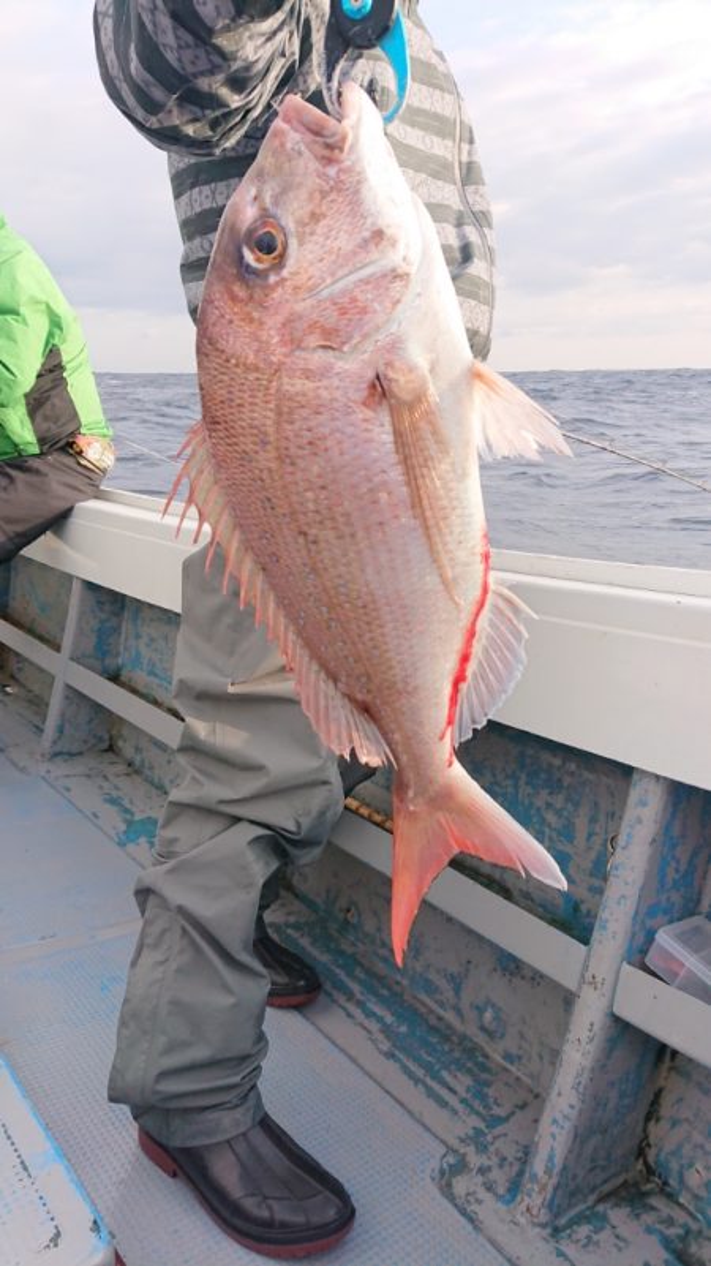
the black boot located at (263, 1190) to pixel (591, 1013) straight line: 0.42 metres
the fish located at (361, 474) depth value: 1.25 metres
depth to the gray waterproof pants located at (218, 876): 1.62 metres
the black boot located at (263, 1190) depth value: 1.60 metres
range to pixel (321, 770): 1.65 metres
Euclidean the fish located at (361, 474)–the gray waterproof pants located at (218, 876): 0.58 metres
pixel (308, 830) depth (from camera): 1.66 metres
